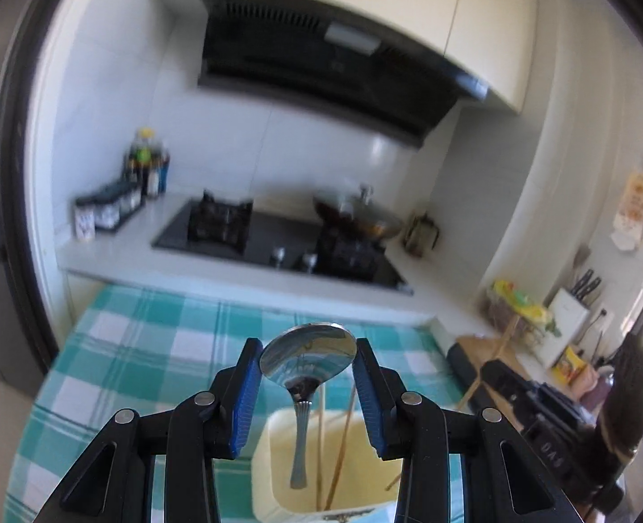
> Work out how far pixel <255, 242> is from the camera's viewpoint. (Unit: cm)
77.9 cm
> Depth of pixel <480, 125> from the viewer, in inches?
35.9 in
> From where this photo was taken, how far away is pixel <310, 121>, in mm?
975 mm
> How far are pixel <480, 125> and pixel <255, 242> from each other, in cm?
101.0 cm
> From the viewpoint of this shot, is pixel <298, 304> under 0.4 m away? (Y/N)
N
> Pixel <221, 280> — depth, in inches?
22.7 in
